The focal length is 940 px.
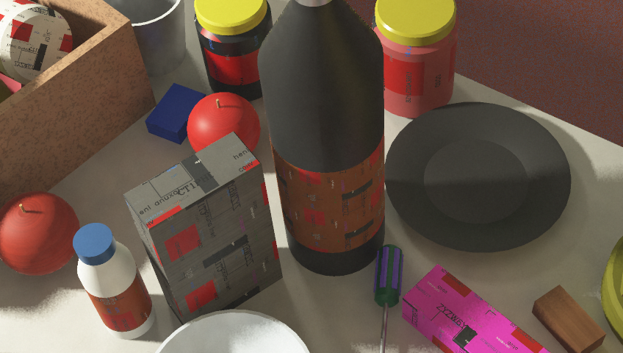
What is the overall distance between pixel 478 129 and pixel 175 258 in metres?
0.339

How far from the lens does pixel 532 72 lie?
2055 mm

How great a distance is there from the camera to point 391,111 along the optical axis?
90.8 centimetres

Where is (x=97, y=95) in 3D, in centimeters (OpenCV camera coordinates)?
(-19.8, -7.5, 86.9)

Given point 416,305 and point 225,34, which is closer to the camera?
point 416,305

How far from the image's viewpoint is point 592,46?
2.086 meters

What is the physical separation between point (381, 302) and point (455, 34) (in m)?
0.249

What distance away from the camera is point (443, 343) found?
2.488 feet

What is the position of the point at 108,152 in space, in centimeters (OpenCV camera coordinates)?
(-19.7, -2.3, 91.3)

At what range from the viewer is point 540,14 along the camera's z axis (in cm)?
215.3

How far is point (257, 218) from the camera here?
2.392 feet

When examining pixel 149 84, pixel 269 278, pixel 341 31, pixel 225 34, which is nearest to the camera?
pixel 341 31

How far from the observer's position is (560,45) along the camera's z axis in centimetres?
209.5

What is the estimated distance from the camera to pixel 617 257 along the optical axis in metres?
0.770

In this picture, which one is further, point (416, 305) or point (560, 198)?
point (560, 198)

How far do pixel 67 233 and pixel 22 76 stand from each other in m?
0.149

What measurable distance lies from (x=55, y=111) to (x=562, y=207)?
0.457 m

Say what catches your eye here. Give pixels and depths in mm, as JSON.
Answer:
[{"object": "bottle", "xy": [113, 282], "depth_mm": 723}, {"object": "cup", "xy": [157, 33], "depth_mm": 906}, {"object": "jar", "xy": [416, 53], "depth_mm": 832}, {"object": "screwdriver", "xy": [387, 283], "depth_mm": 786}]
